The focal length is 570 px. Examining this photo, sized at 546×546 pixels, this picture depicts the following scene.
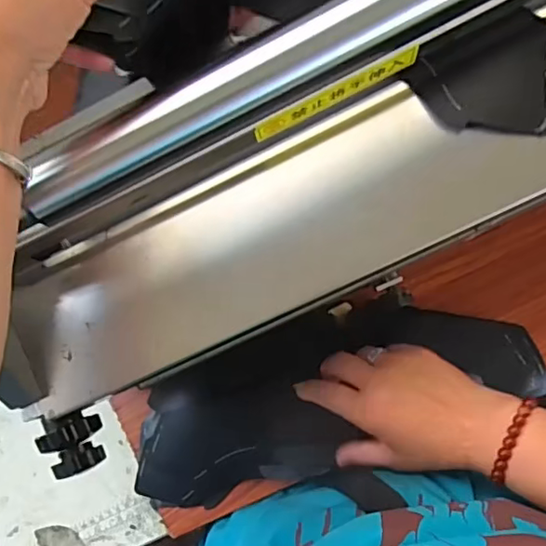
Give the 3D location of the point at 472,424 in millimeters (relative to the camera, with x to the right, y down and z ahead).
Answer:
(137, 106, 394)

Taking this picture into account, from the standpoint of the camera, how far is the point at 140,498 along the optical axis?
545 millimetres

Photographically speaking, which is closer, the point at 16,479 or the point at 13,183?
the point at 13,183

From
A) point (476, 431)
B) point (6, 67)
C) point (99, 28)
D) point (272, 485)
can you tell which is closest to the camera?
point (6, 67)

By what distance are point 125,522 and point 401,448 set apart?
0.30m

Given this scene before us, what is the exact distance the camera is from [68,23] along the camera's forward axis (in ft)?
0.98

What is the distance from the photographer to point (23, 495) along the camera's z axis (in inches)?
21.93

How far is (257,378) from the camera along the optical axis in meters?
0.54

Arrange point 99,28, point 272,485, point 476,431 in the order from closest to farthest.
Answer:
1. point 99,28
2. point 476,431
3. point 272,485

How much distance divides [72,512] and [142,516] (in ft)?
0.24

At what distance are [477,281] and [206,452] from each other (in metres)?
0.30

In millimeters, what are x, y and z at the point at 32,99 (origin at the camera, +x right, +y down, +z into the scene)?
(-125, -88, 302)

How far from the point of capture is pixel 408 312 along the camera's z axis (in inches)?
21.32

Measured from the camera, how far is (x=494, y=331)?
531 millimetres

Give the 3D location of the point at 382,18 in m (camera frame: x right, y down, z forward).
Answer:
(0.065, -0.151, 0.370)

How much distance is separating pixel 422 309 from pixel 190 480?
272 mm

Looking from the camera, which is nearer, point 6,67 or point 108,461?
point 6,67

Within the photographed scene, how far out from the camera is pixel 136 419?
56.2cm

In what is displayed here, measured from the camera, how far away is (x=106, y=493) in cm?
54.7

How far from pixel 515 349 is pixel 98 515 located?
0.43 metres

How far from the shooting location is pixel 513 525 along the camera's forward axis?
306 millimetres

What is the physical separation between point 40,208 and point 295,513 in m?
0.27

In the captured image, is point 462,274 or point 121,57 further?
point 462,274
